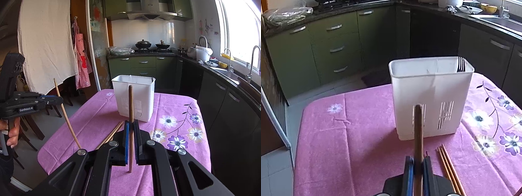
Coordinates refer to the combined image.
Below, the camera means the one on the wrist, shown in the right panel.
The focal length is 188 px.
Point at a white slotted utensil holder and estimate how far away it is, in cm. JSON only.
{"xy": [432, 99], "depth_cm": 33.4}
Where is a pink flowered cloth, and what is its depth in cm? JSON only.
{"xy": [346, 160], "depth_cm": 35.3}
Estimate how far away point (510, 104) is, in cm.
50.2
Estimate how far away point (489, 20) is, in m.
1.149
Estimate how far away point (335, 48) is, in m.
1.577
